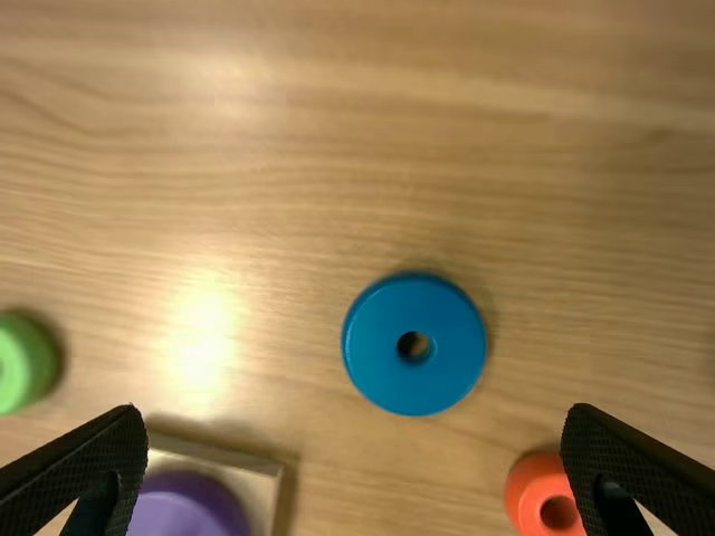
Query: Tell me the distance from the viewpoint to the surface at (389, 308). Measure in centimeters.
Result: Depth: 19.4 centimeters.
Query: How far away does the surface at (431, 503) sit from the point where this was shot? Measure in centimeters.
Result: The camera is 21.9 centimeters from the surface at (431, 503).
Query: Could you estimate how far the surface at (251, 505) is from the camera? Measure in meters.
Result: I'd estimate 0.206 meters.
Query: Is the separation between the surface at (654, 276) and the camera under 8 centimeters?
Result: nope
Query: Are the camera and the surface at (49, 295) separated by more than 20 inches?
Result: nope
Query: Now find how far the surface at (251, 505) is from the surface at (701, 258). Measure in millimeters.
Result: roughly 241 millimeters
